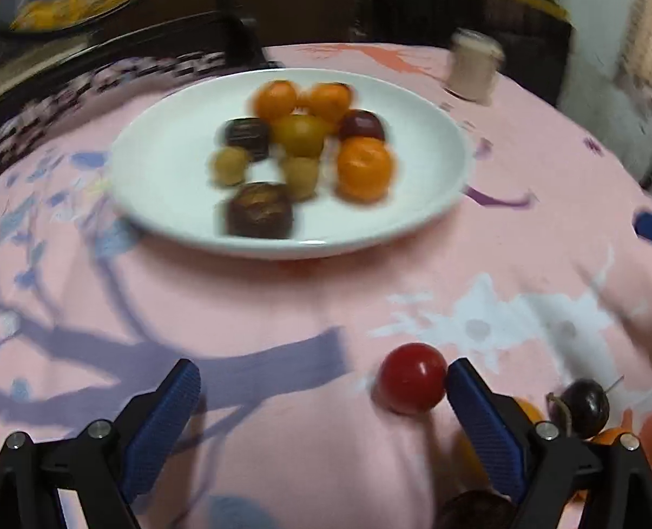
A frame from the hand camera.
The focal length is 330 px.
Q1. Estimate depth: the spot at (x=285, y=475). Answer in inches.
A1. 4.3 inches

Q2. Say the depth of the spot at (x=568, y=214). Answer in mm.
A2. 226 millimetres

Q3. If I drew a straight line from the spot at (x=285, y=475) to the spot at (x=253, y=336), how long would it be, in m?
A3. 0.064 metres

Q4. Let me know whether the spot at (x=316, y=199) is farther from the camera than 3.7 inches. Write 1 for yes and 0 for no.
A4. 1

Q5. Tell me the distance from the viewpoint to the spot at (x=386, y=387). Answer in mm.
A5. 119 millimetres

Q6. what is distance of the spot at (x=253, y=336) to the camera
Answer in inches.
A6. 5.8 inches

